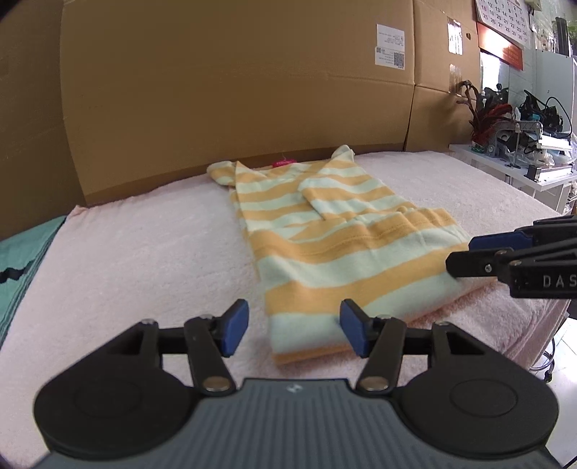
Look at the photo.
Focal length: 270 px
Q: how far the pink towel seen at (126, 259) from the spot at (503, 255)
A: Approximately 0.334 m.
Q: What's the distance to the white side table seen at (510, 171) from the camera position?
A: Approximately 0.461 m.
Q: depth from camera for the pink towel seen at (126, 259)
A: Approximately 0.248 m.
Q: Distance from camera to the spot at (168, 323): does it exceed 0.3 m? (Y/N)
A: N.
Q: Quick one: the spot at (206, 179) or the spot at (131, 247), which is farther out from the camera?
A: The spot at (206, 179).
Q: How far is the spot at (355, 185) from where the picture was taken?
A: Approximately 0.349 m.
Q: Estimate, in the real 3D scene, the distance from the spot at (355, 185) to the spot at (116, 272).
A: Approximately 0.309 m.
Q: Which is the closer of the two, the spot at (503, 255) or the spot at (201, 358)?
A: The spot at (201, 358).
